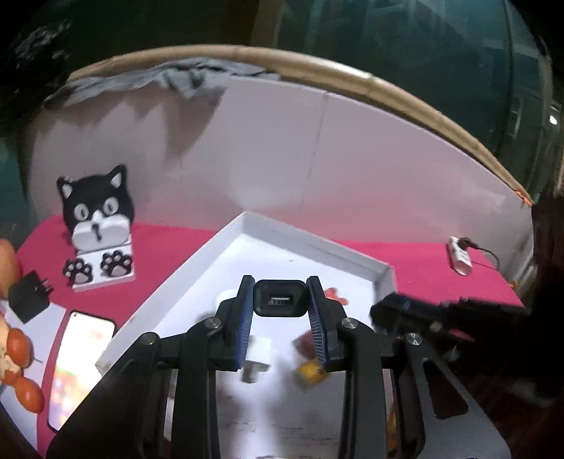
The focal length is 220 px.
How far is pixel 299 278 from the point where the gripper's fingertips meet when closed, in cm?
17.4

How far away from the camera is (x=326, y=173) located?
0.325m

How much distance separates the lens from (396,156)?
0.322 m

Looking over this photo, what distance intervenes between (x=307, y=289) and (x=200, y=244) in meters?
0.245

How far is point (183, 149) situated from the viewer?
27.1 centimetres

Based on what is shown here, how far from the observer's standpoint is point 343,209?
1.204 feet

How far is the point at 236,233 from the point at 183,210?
0.095m

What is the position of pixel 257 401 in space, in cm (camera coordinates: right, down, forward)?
(-2.0, 15.6, 15.5)

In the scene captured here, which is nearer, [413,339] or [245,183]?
[413,339]

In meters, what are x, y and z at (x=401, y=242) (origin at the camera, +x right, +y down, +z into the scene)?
(0.276, 0.024, 0.436)

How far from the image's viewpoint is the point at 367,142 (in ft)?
0.998

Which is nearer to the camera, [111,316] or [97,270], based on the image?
[111,316]

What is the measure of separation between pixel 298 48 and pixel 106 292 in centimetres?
51.2

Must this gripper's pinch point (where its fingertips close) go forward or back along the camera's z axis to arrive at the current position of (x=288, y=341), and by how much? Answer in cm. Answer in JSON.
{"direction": "forward", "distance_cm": 8.6}

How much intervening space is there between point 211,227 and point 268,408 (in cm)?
27.9

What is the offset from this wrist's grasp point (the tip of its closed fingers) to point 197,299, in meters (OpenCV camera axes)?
(-0.097, 0.046, 0.106)

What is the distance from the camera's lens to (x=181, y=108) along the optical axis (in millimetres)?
238

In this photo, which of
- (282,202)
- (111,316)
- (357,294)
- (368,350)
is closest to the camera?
(368,350)

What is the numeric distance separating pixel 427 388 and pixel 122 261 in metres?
0.289

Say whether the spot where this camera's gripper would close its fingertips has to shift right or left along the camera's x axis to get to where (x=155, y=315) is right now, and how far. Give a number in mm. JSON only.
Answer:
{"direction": "left", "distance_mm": 129}

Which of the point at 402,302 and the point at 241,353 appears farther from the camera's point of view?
the point at 402,302

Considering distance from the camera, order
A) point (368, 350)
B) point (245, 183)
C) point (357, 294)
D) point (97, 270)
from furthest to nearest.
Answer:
point (245, 183) > point (357, 294) > point (97, 270) > point (368, 350)

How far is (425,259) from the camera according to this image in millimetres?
396

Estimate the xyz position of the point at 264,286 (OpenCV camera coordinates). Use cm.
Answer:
(-0.8, 3.1, 12.0)

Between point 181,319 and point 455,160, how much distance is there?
56.7 cm

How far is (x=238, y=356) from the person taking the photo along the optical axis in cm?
6.8

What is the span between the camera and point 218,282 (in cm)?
26.6
